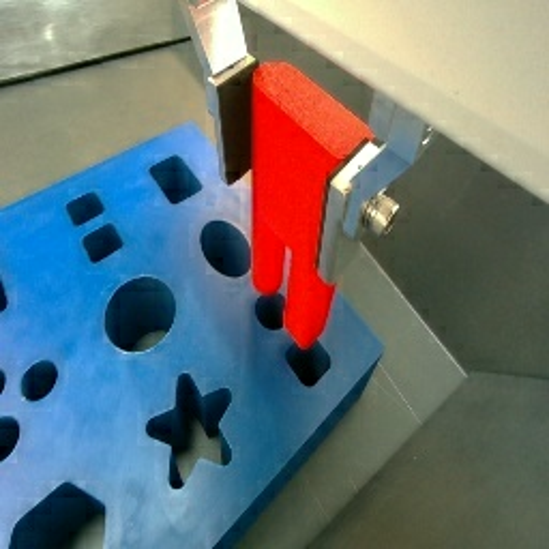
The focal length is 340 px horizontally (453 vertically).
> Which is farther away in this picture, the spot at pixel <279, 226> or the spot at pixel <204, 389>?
the spot at pixel <204, 389>
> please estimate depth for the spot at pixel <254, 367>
about 7.6 inches
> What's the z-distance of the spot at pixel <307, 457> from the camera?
about 8.5 inches
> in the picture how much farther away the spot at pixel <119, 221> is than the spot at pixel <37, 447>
about 3.1 inches
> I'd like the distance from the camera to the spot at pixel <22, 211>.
about 9.5 inches
